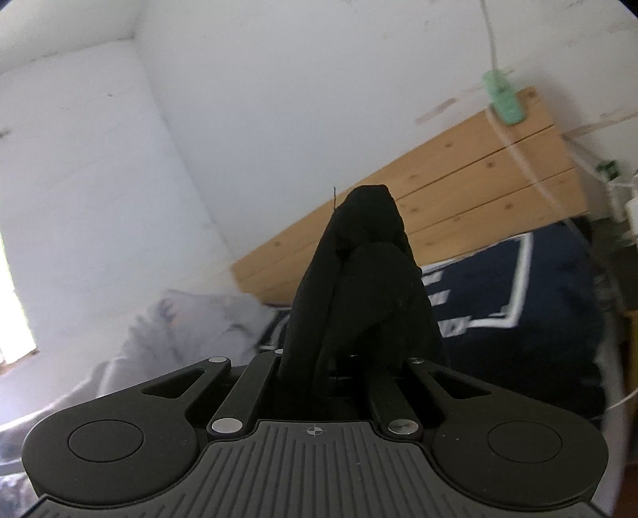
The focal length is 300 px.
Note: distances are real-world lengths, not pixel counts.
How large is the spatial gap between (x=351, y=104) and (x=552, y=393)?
0.80 meters

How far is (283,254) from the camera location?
3.737 feet

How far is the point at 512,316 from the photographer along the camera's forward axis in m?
0.32

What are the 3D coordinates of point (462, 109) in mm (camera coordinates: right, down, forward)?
(336, -368, 561)

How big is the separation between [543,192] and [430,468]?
2.090ft

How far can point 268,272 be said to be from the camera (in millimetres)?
1258

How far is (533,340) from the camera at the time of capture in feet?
0.90

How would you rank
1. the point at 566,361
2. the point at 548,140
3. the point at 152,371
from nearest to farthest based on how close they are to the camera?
the point at 566,361 → the point at 548,140 → the point at 152,371

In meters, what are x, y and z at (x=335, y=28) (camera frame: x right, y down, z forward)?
(0.053, -0.679, 0.646)

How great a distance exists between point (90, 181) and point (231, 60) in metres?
0.92

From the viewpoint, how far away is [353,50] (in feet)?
2.14

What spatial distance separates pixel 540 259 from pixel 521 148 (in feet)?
0.89

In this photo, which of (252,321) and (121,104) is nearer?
(252,321)

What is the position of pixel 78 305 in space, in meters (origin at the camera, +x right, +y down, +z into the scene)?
(-1.068, 0.164, 1.027)

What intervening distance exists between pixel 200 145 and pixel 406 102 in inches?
41.74

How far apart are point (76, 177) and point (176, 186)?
22.71 inches

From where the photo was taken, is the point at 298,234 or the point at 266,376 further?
the point at 298,234

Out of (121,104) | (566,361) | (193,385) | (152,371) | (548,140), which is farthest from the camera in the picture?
(121,104)

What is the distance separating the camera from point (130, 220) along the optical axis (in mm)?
1256

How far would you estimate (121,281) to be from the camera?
3.839ft

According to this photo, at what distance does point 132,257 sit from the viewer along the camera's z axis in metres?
1.23

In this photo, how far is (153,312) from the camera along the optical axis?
0.84 m
